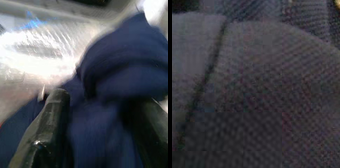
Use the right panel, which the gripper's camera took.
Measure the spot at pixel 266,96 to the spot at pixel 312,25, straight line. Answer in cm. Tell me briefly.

approx 2.3 centimetres

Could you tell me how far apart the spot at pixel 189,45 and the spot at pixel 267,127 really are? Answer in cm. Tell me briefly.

About 2.5 centimetres, straight-line.

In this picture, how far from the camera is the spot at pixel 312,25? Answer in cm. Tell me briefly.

Somewhere near 6.1 centimetres.

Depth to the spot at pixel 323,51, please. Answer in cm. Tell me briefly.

Depth: 5.7 centimetres.

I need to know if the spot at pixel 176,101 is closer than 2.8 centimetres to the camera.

no

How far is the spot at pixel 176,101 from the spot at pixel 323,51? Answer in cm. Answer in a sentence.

It's about 3.5 centimetres.

